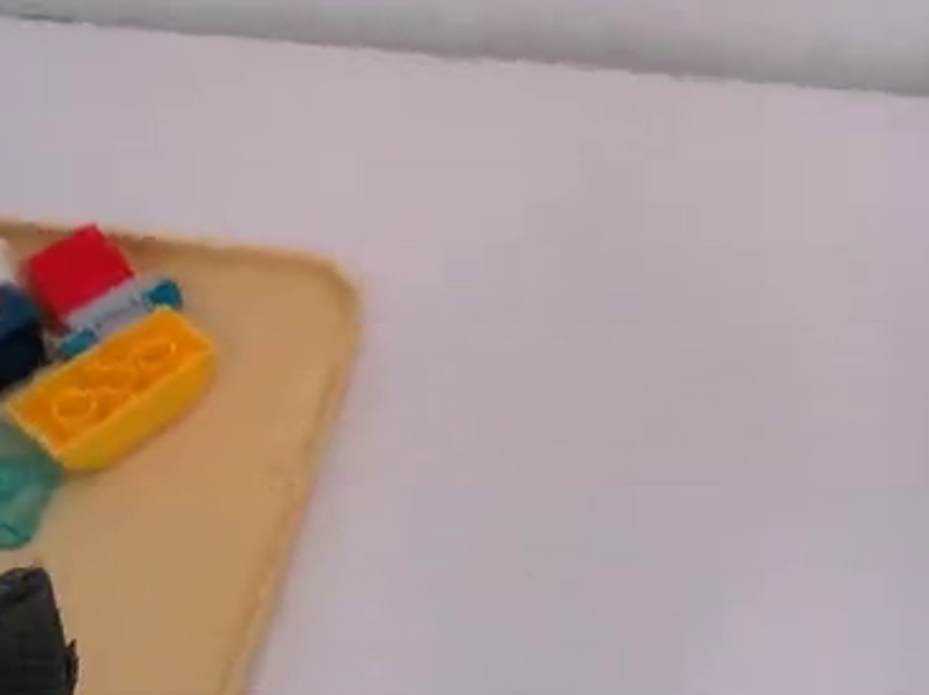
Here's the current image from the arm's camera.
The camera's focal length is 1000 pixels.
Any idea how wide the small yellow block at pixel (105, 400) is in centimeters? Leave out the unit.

3.8

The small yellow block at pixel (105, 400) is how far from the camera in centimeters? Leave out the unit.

34.4

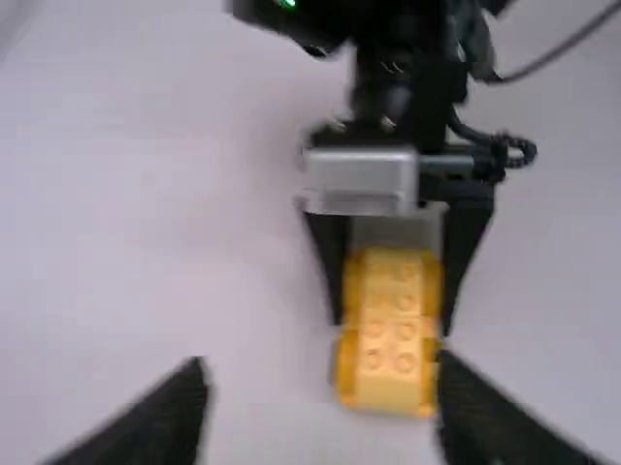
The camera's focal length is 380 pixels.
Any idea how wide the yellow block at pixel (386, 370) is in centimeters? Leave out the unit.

5.2

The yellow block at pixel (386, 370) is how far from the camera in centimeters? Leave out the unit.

19.8

